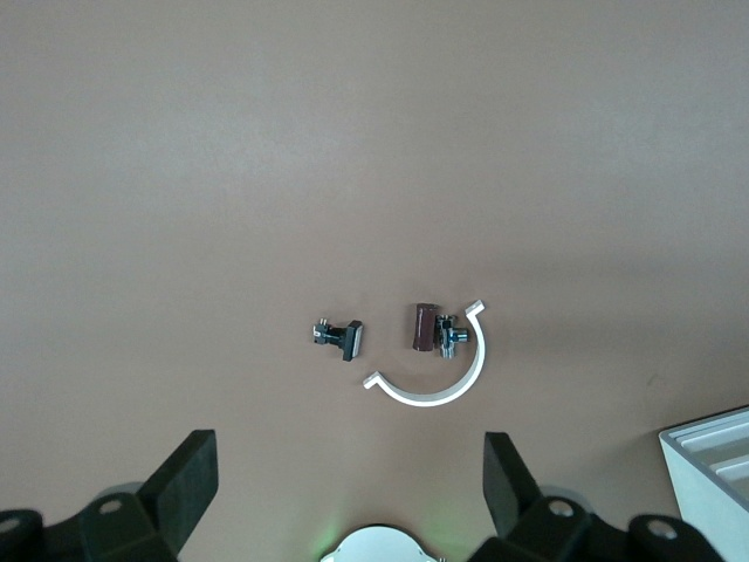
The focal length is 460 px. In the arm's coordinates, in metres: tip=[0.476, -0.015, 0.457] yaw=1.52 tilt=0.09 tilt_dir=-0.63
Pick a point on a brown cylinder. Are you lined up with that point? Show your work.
Brown cylinder: pixel (425, 309)
Going straight down, the gripper lands at: (387, 277)
Error right in the image ≈ 0.050 m
Error up in the image ≈ -0.041 m
Image right, in the arm's axes = (cos(yaw), sin(yaw)) = (cos(1.52), sin(1.52)) = (0.051, 0.999)
Image up, in the arm's axes = (-sin(yaw), cos(yaw)) = (-0.999, 0.051)
Move = error right * image right + error up * image up = 0.050 * (0.051, 0.999) + (-0.041) * (-0.999, 0.051) = (0.044, 0.048) m
Goal = tip + move = (0.476, -0.015) + (0.044, 0.048) = (0.520, 0.033) m
Distance to move = sqrt(0.044^2 + 0.048^2) = 0.065 m
Lined up (within 0.02 m)? 0.065 >= 0.02, so no
